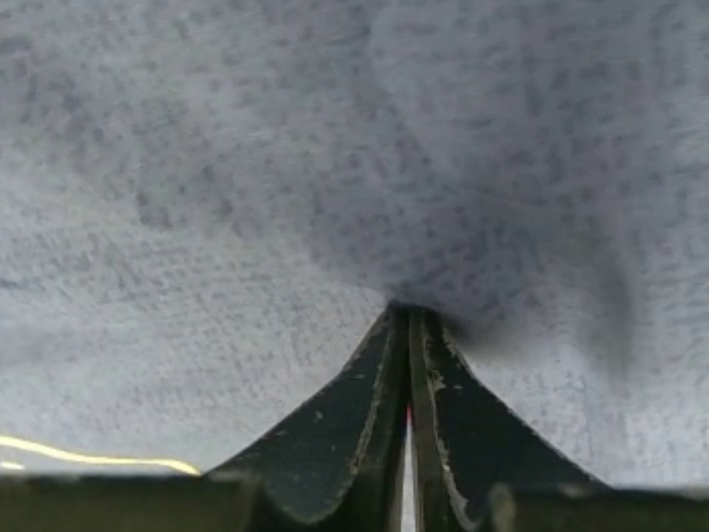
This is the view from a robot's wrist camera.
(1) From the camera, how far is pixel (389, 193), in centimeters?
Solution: I'd say 11.9 cm.
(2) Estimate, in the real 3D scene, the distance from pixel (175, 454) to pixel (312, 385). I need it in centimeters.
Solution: approx 6.8 cm
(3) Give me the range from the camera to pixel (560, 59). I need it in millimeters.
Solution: Close to 92 mm.
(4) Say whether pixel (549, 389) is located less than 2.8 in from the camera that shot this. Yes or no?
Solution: no
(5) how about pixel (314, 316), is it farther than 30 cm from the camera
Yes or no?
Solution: no
